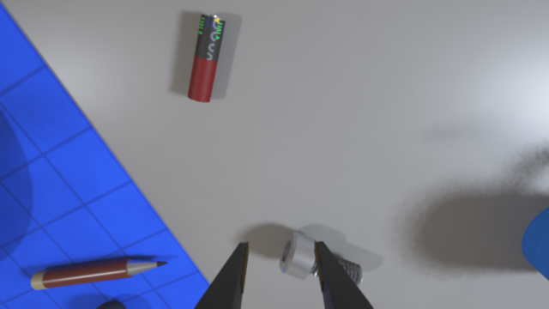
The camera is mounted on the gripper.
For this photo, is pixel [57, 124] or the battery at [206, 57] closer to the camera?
battery at [206, 57]
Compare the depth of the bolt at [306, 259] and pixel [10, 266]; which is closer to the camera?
bolt at [306, 259]
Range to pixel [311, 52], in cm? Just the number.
18.4
